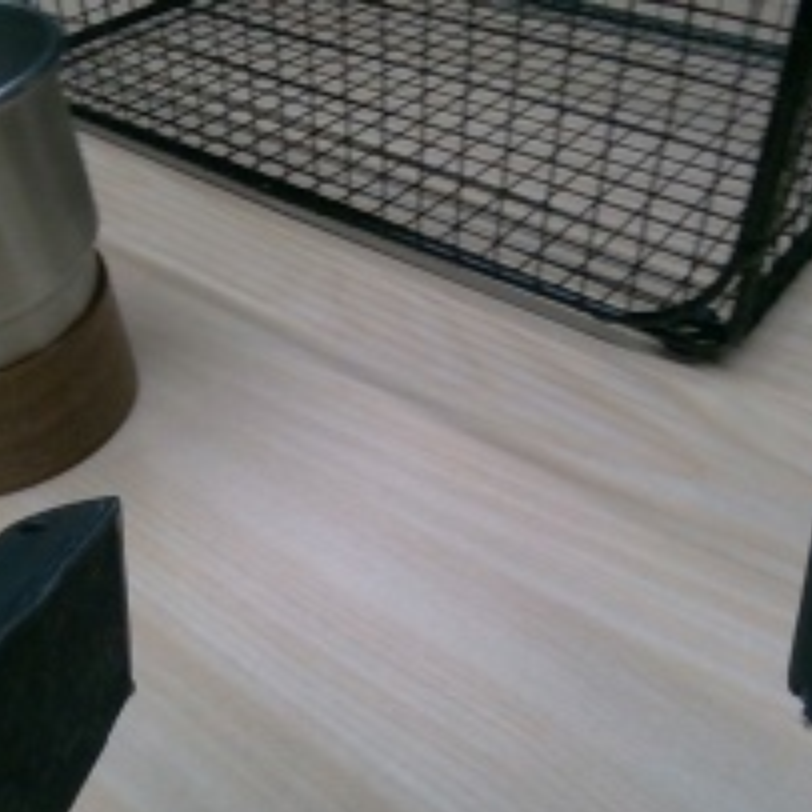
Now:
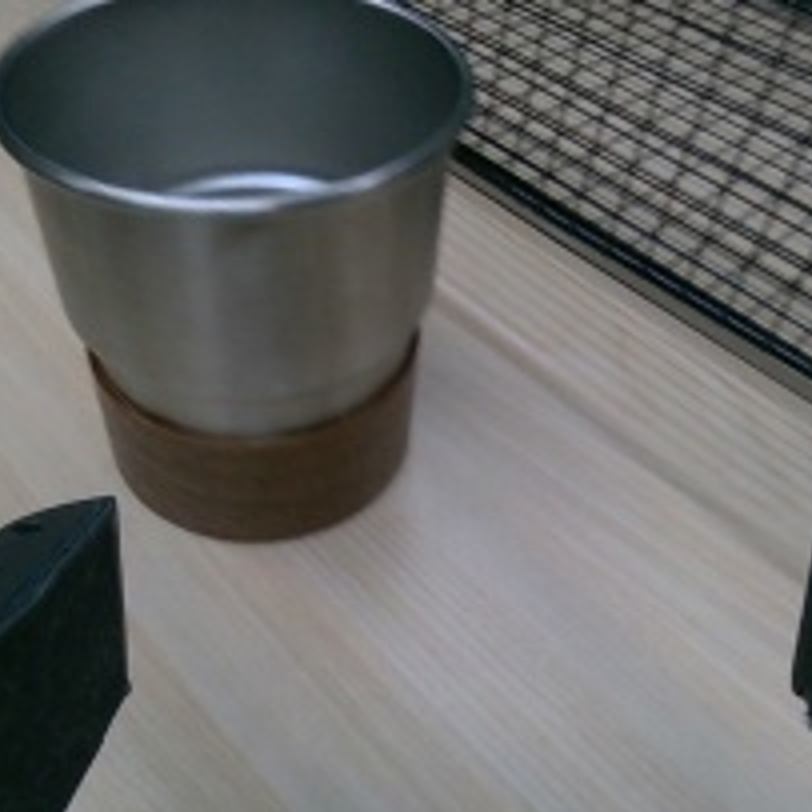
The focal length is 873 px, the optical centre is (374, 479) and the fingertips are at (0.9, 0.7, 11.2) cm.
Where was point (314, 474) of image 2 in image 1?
[26, 413]
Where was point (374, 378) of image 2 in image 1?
[59, 313]
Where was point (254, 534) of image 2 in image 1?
out of view
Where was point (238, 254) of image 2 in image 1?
out of view
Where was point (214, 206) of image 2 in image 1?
out of view
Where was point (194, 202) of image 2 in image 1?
out of view
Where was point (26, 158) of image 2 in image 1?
out of view
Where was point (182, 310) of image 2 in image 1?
out of view
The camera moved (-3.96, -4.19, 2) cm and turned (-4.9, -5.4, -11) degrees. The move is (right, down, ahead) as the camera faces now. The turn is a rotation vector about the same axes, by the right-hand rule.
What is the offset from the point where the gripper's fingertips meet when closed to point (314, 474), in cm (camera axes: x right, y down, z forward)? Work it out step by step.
Same point in image 1: (26, 413)
Lens distortion: small
Without the rotation = (26, 413) rotated by (4.9, 5.4, 11) degrees = (139, 284)
Shift in y = 284 − 474 = -190 px
Pixels from centre = 284 − 479 = -195 px
Depth = (focal length × move down − pixels from centre × move ahead) ÷ shift = (873 × (-4.19) − (-195) × 2) ÷ (-190) = (-3657.87 − (-390)) ÷ (-190) = -3267.87 ÷ (-190) = 17.2 cm
Right of the camera = (x − centre x) × depth ÷ focal length = (314 − 374) × 17.2 ÷ 873 = -1.2 cm
Down from the camera = (y − centre y) × depth ÷ focal length = (474 − 479) × 17.2 ÷ 873 = -0.1 cm
Offset = (right, down, depth) − fingertips = (-1.2, -0.1, 17.2) − (0.9, 0.7, 11.2) = (-2.1, -0.8, 6.0) cm
Would closing now pinch that exact spot? no
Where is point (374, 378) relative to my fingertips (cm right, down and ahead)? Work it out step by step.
Same point in image 1: (59, 313)
Lens distortion: small
Without the rotation = (59, 313) rotated by (4.9, 5.4, 11) degrees = (187, 191)
Shift in x = 187 − 374 = -187 px
Pixels from centre = 187 − 374 = -187 px
Depth = (focal length × move right − pixels from centre × move ahead) ÷ shift = (873 × (-3.96) − (-187) × 2) ÷ (-187) = (-3457.08 − (-374)) ÷ (-187) = -3083.08 ÷ (-187) = 16.5 cm
Right of the camera = (x − centre x) × depth ÷ focal length = (374 − 374) × 16.5 ÷ 873 = 0.0 cm
Down from the camera = (y − centre y) × depth ÷ focal length = (378 − 479) × 16.5 ÷ 873 = -1.9 cm
Offset = (right, down, depth) − fingertips = (0.0, -1.9, 16.5) − (0.9, 0.7, 11.2) = (-0.9, -2.6, 5.3) cm
Would closing now pinch that exact spot? no
